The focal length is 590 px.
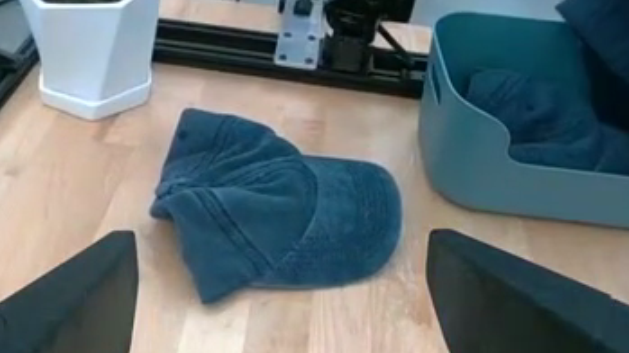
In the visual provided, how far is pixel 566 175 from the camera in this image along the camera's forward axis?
531mm

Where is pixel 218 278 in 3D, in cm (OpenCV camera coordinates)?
(-7.6, 7.9, 45.4)

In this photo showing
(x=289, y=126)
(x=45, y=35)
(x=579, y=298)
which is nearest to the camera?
(x=579, y=298)

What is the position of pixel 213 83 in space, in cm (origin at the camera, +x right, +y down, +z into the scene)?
(-11.9, -10.9, 67.1)

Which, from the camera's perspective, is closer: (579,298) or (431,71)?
(579,298)

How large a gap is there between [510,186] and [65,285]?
20.16 inches

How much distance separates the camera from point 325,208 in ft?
1.626

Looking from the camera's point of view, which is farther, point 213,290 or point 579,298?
point 213,290

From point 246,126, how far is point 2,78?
288 mm

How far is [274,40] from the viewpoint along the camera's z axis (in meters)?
0.726

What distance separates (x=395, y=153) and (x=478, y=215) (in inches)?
4.03

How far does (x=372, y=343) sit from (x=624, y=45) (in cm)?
36.3

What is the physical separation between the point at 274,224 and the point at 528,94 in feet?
1.018

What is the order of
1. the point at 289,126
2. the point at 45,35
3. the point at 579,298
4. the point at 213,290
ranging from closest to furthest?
1. the point at 579,298
2. the point at 213,290
3. the point at 45,35
4. the point at 289,126

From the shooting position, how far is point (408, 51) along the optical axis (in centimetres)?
74.6

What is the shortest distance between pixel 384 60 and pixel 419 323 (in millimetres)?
357

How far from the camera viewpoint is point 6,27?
225.8 cm

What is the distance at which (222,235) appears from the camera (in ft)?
1.498

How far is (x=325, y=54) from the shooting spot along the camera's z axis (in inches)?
27.39

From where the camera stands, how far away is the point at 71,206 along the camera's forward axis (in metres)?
0.500

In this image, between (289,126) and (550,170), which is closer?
(550,170)

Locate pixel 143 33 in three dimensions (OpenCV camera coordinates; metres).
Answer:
(-0.172, -0.144, 0.561)

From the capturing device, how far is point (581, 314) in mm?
76
